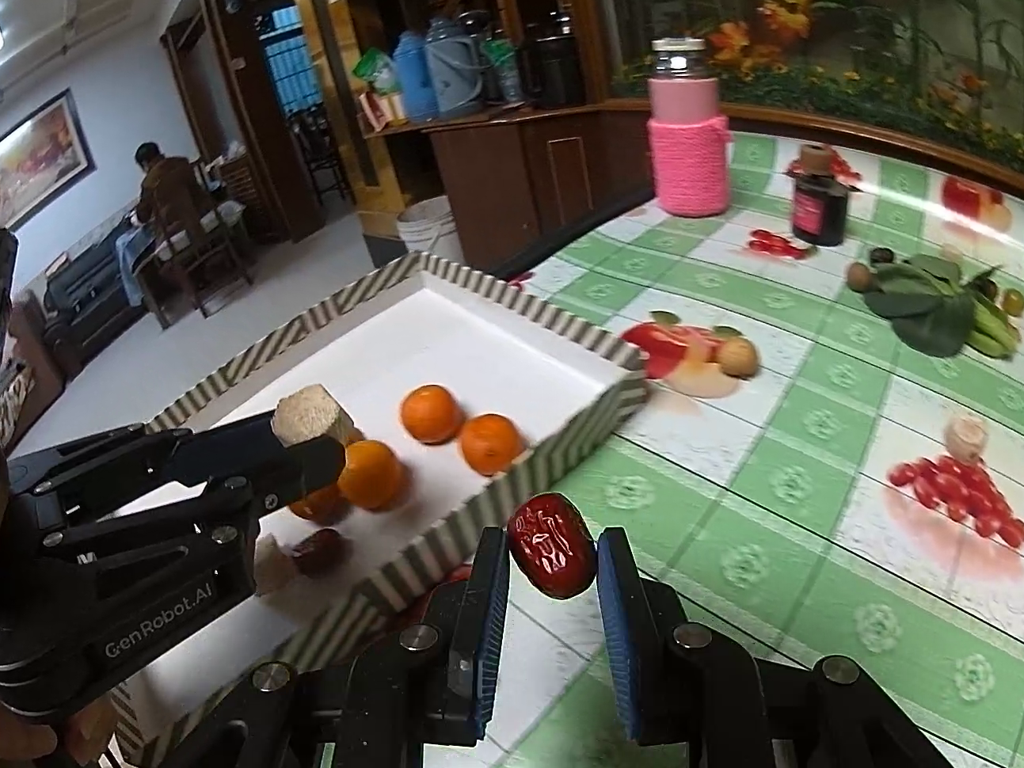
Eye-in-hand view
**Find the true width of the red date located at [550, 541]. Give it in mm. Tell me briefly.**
19 mm wide.

